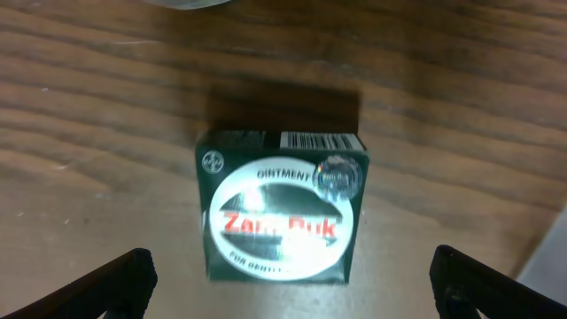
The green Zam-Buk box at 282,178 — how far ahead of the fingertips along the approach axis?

2.0 cm.

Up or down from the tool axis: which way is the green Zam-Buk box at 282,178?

Up.

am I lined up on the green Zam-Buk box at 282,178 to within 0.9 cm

No.

